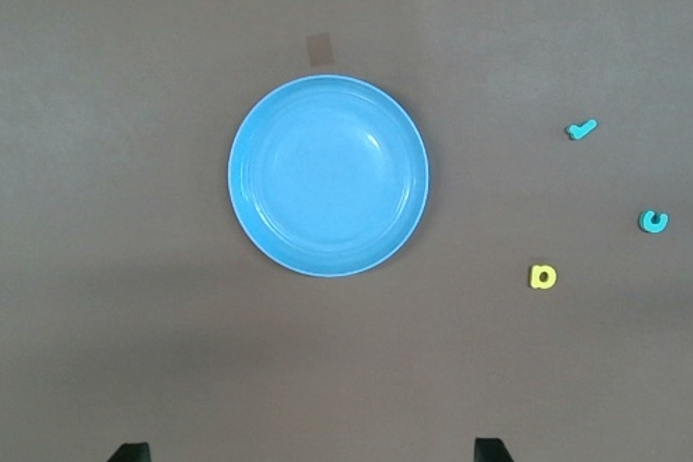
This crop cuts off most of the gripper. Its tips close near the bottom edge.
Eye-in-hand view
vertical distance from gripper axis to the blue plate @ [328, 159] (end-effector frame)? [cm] up by 11.6
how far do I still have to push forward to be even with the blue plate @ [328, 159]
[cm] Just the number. 40.0
